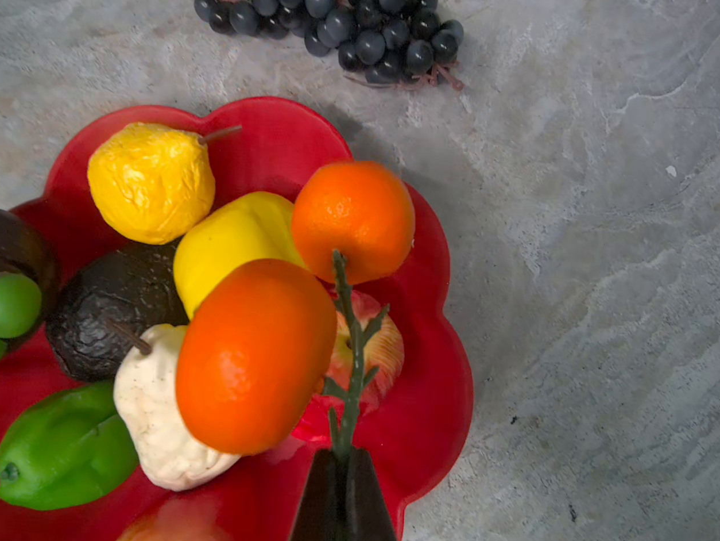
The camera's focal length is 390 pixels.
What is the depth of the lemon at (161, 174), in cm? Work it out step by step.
Real span: about 5.9 cm
Edges: (101, 215), (205, 146)
Apparent span = sqrt((205 - 101)^2 + (215 - 146)^2) = 125 px
Distance from the camera = focal length * real span / apparent span = 390 * 5.9 / 125 = 18.4 cm
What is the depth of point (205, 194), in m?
0.196
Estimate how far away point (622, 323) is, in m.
0.262
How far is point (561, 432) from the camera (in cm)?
24.4
